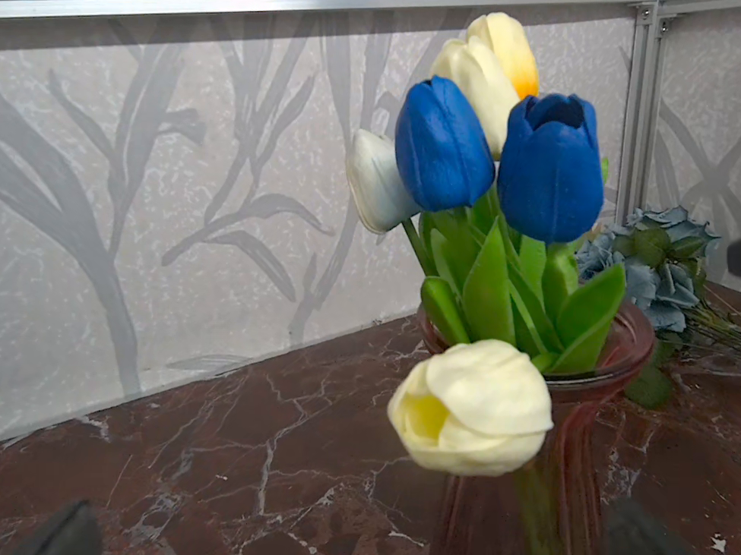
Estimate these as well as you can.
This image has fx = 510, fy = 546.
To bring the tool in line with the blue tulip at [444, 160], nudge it right.
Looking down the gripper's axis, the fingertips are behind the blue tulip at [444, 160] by 97 millimeters.
